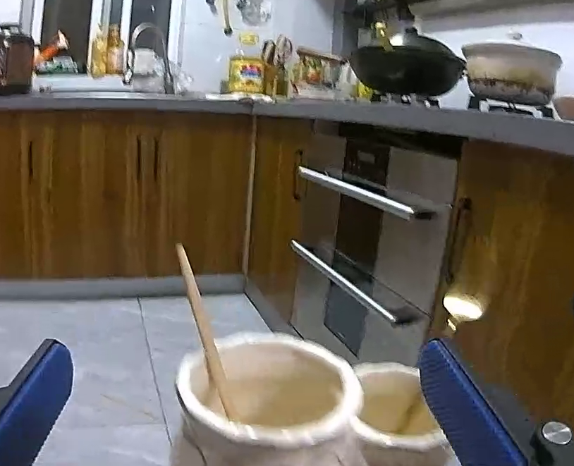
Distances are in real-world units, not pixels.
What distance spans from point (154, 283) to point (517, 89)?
141.9cm

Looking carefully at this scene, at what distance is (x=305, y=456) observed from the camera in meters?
0.16

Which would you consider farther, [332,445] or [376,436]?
[376,436]

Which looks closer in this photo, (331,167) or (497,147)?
(497,147)

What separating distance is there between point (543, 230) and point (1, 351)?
1.44 m

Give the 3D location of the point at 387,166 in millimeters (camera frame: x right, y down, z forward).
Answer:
(210, -136, 885)

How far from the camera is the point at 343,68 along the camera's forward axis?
182.1cm

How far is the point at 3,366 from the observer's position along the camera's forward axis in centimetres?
105.8

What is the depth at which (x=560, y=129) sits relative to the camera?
18.43 inches

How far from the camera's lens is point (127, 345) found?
1.32 meters

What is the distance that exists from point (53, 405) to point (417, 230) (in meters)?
0.78

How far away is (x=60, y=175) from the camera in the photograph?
54.88 inches

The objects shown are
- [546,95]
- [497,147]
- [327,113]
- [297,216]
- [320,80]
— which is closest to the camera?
[497,147]

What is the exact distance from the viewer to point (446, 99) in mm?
1356

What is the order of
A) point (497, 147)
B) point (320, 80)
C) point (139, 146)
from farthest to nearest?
point (320, 80) → point (139, 146) → point (497, 147)

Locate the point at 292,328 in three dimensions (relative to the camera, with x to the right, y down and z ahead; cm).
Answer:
(2.2, 30.2, 135.5)

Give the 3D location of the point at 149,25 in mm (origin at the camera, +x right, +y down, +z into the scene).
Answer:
(-638, -999, 1840)

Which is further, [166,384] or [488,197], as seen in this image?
[166,384]

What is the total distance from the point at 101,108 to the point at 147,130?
18.5 centimetres

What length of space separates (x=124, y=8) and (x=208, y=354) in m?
2.22

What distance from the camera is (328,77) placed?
6.223 ft

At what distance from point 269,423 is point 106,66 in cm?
203.8

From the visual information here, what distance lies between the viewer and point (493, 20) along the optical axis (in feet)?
3.91
